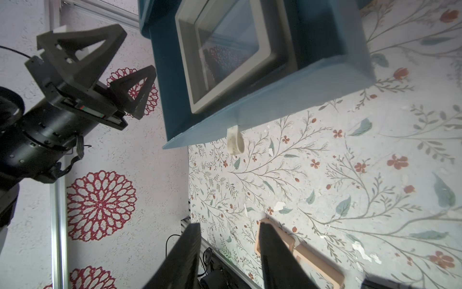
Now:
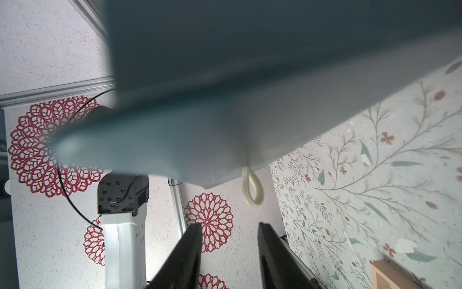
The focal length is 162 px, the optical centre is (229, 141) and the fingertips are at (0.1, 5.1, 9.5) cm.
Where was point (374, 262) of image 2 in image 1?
[259, 221]
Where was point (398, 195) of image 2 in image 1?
[283, 175]
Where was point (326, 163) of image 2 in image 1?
[243, 152]
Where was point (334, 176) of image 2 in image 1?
[247, 162]
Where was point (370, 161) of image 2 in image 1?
[273, 153]
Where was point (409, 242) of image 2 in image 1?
[282, 203]
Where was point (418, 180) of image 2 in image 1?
[294, 165]
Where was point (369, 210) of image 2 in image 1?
[264, 186]
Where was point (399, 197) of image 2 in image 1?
[283, 176]
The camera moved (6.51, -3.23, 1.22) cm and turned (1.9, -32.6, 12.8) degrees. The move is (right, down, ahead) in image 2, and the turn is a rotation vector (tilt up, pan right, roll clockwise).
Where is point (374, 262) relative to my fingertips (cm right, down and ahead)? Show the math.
Same point in image 1: (259, 221)
Lens distortion: small, but non-square pixels can throw off triangulation
Estimated depth ≈ 22.2 cm
Right of the camera ≈ 20.1 cm
Down from the camera ≈ 15.6 cm
Offset = (right, down, depth) - fingertips = (20.1, 15.6, 22.2) - (0.1, 5.1, 9.5) = (20.0, 10.5, 12.7) cm
Between the fingers? no
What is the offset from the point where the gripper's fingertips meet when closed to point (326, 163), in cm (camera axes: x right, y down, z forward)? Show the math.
Same point in image 1: (243, 152)
Lens distortion: small
With the camera's turn undone = (243, 152) rotated by (-1.9, 32.6, -12.8) degrees = (356, 144)
Shift in x = 356 - 326 = 30 px
Pixels from centre = 356 - 229 = 127 px
Depth = (focal length × move right - pixels from centre × move ahead) / shift = (162 × 6.51 - 127 × 1.22) / 30 = (1054.62 - 154.94) / 30 = 899.68 / 30 = 30.0 cm
Right of the camera ≈ 18.0 cm
Down from the camera ≈ 3.7 cm
Offset = (right, down, depth) - fingertips = (18.0, 3.7, 30.0) - (0.1, 5.1, 9.5) = (17.9, -1.4, 20.5) cm
Between the fingers? no
